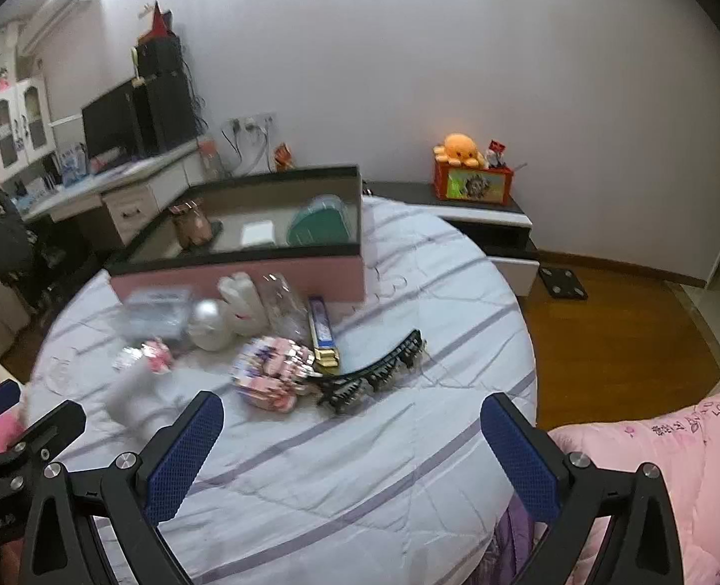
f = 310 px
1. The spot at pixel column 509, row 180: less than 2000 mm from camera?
yes
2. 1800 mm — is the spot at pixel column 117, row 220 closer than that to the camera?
yes
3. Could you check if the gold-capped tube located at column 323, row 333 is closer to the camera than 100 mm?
no
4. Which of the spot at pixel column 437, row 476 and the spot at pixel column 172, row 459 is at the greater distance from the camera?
the spot at pixel column 437, row 476
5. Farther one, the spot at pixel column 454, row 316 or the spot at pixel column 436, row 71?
the spot at pixel column 436, row 71
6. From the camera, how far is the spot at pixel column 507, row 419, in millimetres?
about 85 mm
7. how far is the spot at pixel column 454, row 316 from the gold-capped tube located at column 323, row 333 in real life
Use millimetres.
about 114 mm
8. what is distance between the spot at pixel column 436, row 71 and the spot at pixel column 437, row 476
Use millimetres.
about 1457 mm
